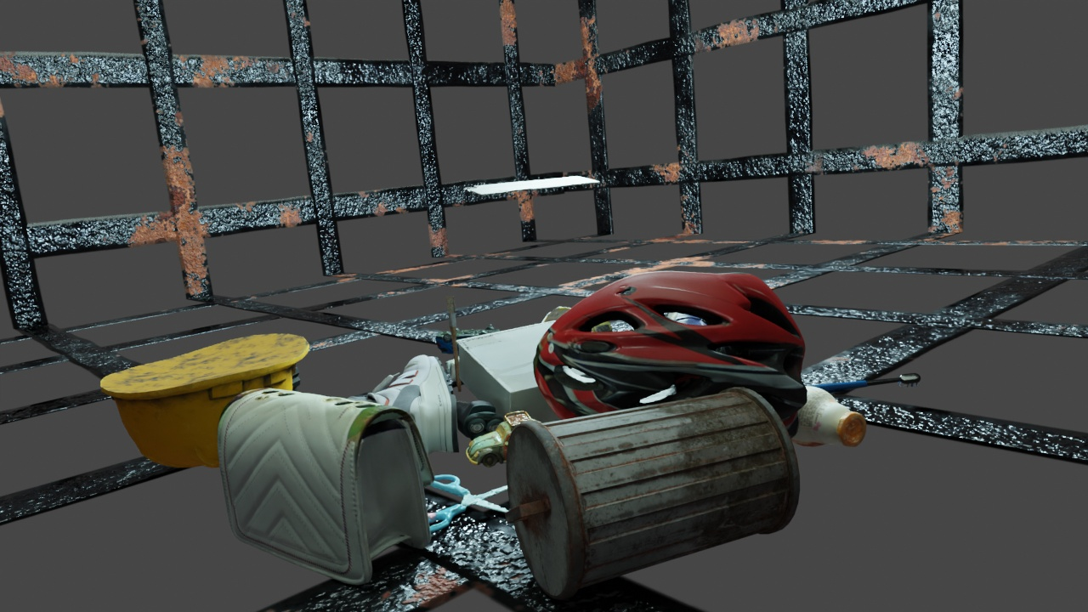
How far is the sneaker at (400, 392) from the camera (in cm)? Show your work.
Opposite edges: (350, 398), (455, 398)
True size across the line of sight ≈ 13.0 cm
Apparent size = 455 - 350 = 105 px
Focal length ≈ 780 px
Depth = focal length * true size / apparent size = 780 * 13.0 / 105 = 96.6 cm
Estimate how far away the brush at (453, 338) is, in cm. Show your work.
Opposite edges: (450, 297), (459, 391)
True size across the line of sight ≈ 14.0 cm
Apparent size = sqrt((459 - 450)^2 + (391 - 297)^2) = 94 px
Depth = focal length * true size / apparent size = 780 * 14.0 / 94 = 116.2 cm
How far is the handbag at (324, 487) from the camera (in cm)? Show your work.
Opposite edges: (220, 475), (432, 475)
True size across the line of sight ≈ 18.9 cm
Apparent size = 432 - 220 = 212 px
Depth = focal length * true size / apparent size = 780 * 18.9 / 212 = 69.5 cm
